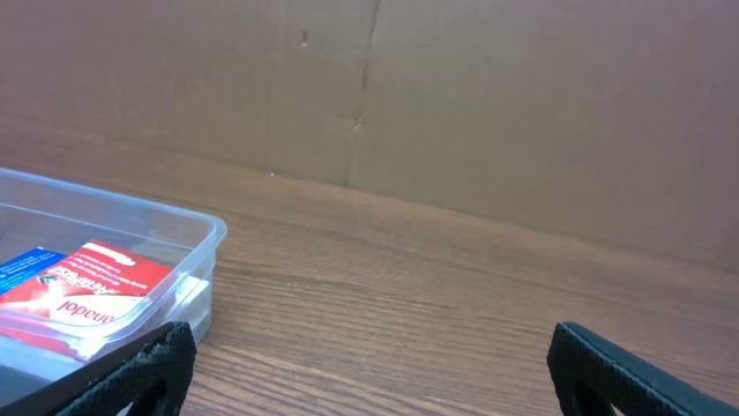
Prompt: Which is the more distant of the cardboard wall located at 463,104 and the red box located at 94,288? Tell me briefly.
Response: That's the cardboard wall.

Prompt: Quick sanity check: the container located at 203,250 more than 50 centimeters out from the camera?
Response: nope

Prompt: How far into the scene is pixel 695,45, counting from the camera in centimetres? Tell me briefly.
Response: Looks like 50.0 centimeters.

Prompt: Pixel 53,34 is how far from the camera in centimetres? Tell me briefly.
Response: Roughly 62.0 centimeters from the viewpoint.

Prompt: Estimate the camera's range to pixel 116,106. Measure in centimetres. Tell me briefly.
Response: The camera is 65.5 centimeters from pixel 116,106.

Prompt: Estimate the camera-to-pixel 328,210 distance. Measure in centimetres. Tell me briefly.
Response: Roughly 55.9 centimeters.

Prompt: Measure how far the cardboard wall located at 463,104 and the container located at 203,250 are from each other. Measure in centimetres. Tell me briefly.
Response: Somewhere around 44.7 centimeters.

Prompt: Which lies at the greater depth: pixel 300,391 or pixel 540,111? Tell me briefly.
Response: I think pixel 540,111.

